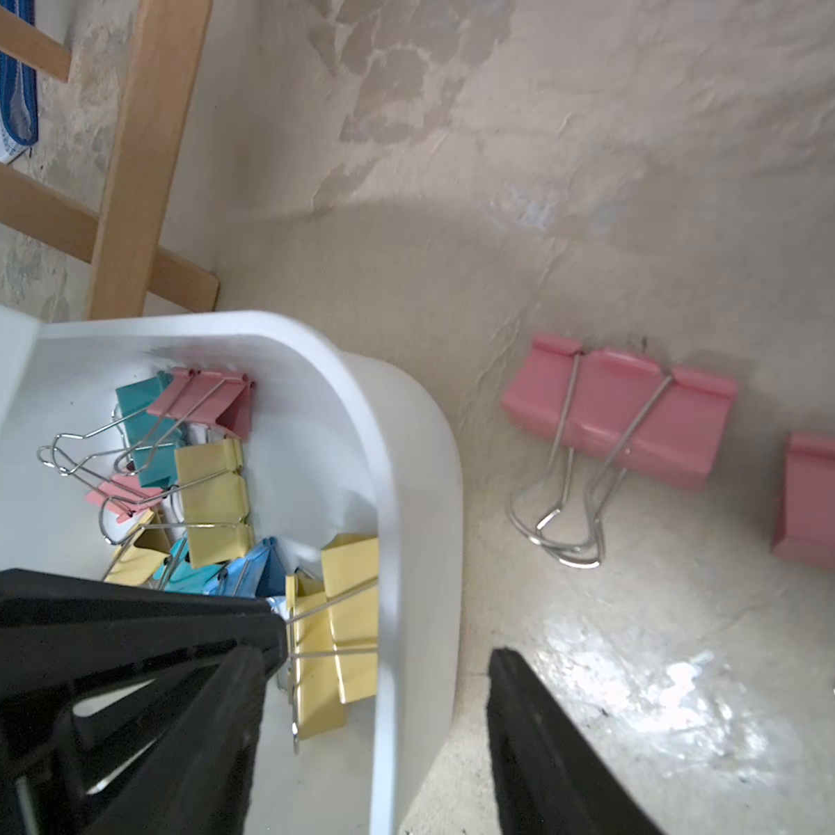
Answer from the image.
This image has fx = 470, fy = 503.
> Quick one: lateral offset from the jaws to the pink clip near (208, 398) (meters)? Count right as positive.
-0.075
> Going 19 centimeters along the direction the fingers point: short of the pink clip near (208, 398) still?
No.
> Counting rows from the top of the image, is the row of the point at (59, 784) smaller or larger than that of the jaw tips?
Larger.
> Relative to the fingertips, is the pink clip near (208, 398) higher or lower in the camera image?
Higher.
